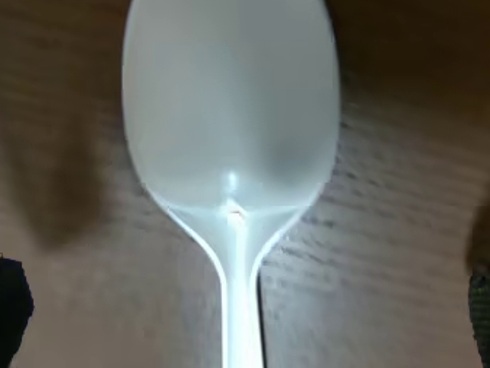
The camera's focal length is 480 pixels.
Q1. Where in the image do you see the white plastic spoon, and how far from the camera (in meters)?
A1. [231, 60], 0.077 meters

